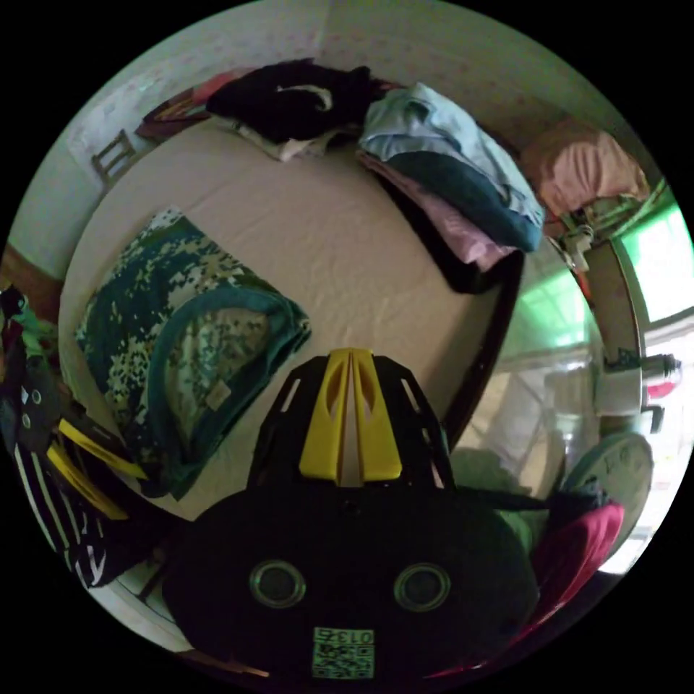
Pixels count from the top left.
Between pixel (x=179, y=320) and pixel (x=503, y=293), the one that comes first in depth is pixel (x=179, y=320).
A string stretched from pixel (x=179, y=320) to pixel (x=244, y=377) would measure 12.8 centimeters.
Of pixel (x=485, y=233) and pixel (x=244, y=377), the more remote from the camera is pixel (x=485, y=233).
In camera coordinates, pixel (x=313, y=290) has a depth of 27.0 centimeters.
